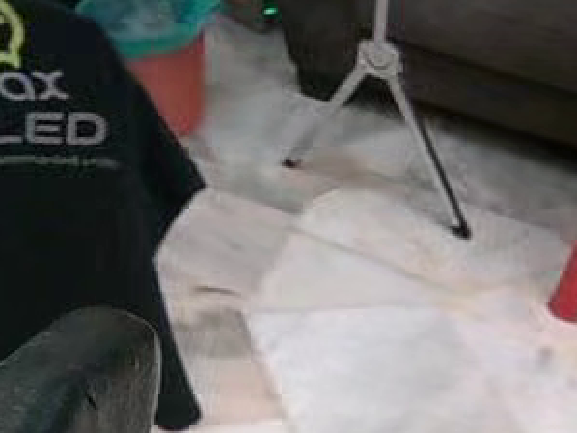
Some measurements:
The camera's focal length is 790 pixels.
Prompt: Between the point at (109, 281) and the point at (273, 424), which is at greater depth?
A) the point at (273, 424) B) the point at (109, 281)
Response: A)

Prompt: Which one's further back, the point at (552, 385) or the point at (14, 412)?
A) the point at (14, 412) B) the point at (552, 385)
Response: B)

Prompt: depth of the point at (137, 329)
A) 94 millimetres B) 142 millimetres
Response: A)

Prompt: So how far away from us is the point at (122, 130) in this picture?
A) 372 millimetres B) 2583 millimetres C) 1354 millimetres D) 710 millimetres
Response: D)

